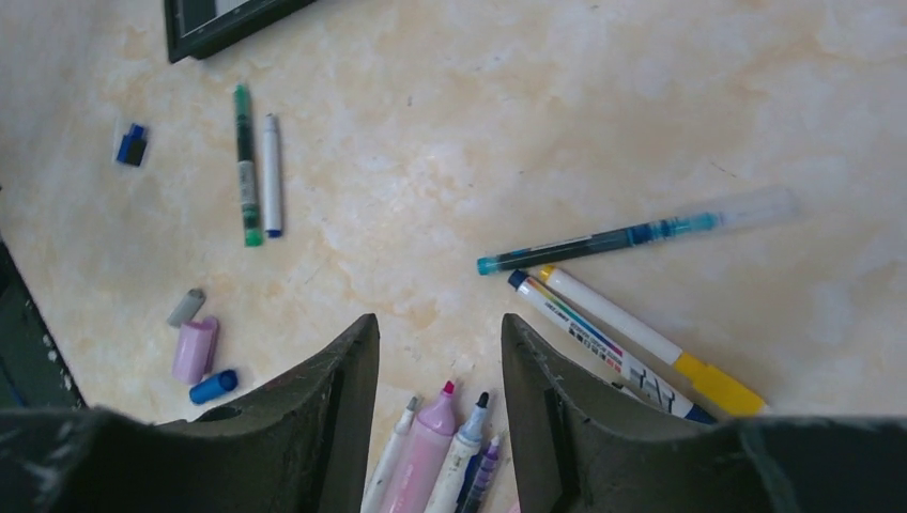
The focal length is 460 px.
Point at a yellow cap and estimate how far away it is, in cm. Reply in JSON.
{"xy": [716, 385], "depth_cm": 19.4}
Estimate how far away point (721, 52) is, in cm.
21.0
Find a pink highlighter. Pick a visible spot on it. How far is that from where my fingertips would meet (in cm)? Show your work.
Where the fingertips would meet: pixel (441, 323), depth ≈ 14.9 cm
Pink highlighter: pixel (432, 432), depth ≈ 24.1 cm
Ahead = object depth − fingertip depth = 24.1 − 14.9 = 9.2 cm
Right of the fingertips ≈ -0.7 cm
Down from the fingertips ≈ 7.0 cm
Total distance = √(ahead² + right² + down²) = √(9.2² + (-0.7)² + 7.0²) = 11.6 cm
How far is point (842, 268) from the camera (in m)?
0.19
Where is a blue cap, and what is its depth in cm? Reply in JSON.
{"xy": [518, 277], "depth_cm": 23.3}
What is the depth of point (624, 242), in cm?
21.5
